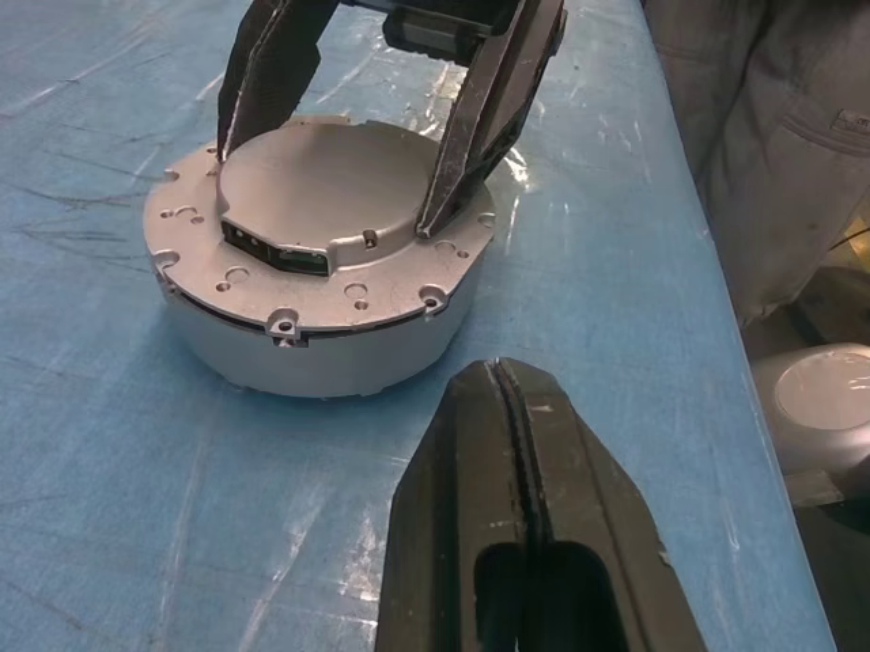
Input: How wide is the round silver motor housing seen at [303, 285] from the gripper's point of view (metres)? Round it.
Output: 0.08
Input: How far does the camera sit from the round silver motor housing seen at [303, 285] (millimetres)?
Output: 126
